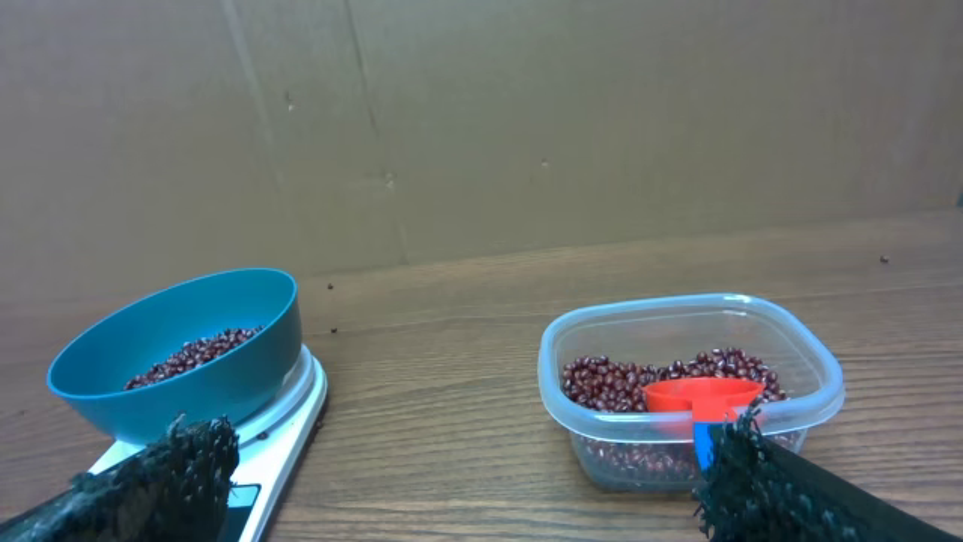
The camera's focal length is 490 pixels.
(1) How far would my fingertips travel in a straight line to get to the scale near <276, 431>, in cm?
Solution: around 30.7 centimeters
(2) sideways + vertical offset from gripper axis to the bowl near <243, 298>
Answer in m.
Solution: left 0.212 meters, down 0.134 meters
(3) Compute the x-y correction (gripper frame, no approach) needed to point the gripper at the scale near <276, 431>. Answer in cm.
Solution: left 14.7 centimeters, down 18.2 centimeters
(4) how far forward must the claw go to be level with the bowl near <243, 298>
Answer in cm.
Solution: around 31.1 centimeters
